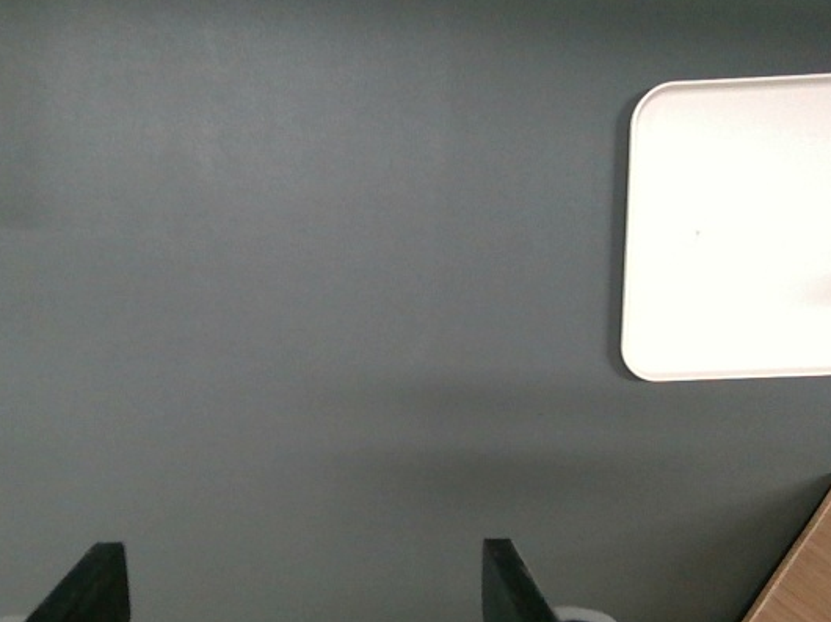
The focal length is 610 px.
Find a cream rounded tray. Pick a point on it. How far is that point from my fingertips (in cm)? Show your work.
Where the fingertips would meet: at (299, 542), depth ≈ 16.3 cm
Cream rounded tray: at (733, 292), depth ≈ 55.6 cm
Ahead = object depth - fingertip depth = 55.6 - 16.3 = 39.3 cm
Right of the fingertips ≈ 36.9 cm
Down from the fingertips ≈ -10.4 cm
Distance = √(ahead² + right² + down²) = √(39.3² + 36.9² + (-10.4)²) = 54.9 cm
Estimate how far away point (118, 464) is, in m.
0.61
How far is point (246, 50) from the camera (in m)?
0.53
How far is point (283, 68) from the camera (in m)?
0.53
